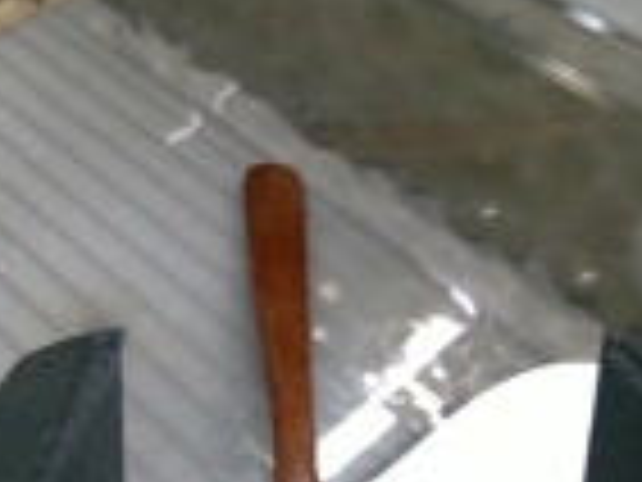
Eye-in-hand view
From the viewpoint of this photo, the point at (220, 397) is 0.226m away.
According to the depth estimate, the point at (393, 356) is 0.238m from the camera.
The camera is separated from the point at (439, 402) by 0.230m.
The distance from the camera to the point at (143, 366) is 0.230m.
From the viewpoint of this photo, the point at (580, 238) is 0.224m away.
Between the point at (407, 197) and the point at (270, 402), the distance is 0.071m.
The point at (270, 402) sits 0.216m from the camera.
